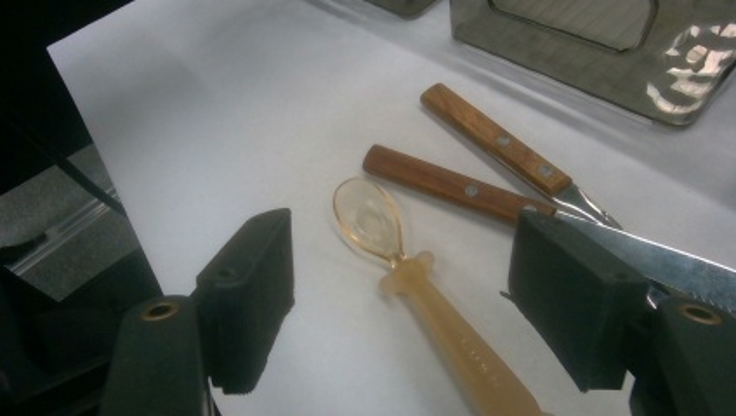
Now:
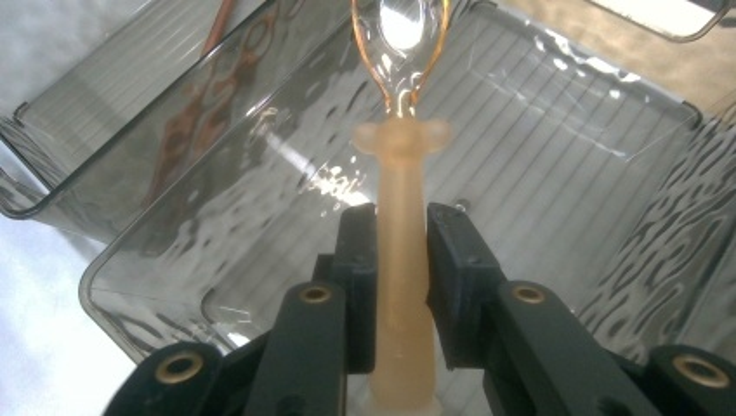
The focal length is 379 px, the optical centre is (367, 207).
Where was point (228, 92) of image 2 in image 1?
out of view
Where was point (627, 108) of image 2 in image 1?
out of view
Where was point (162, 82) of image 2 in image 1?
out of view
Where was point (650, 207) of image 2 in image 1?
out of view
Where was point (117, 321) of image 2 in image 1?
out of view
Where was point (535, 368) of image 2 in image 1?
on the gripper
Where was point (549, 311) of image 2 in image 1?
on the gripper
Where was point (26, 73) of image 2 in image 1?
out of view
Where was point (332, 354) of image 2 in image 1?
on the gripper
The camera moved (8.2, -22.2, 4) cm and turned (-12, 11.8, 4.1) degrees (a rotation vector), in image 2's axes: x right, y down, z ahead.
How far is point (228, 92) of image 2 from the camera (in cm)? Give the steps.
In image 1: out of view, so can't triangulate
Depth by eye ≈ 16.7 cm
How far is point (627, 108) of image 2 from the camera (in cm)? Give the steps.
In image 1: out of view, so can't triangulate
Depth by eye ≈ 21.3 cm
